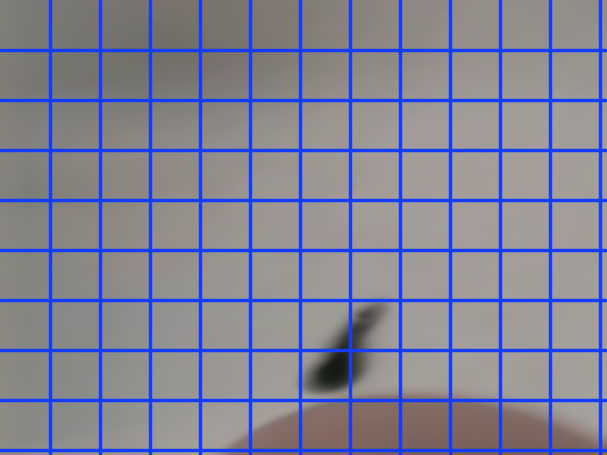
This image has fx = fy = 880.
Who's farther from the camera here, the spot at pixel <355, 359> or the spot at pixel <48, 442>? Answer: the spot at pixel <48, 442>
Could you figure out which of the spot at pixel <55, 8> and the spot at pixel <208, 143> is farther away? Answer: the spot at pixel <55, 8>
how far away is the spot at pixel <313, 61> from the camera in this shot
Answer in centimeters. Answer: 30.9 cm
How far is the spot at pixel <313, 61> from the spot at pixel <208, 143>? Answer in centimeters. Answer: 6.8 cm
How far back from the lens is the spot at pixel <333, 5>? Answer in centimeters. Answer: 30.1 cm
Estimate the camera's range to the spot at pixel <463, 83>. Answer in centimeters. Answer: 25.6 cm
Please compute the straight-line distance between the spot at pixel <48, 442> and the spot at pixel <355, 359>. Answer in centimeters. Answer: 24.3 cm
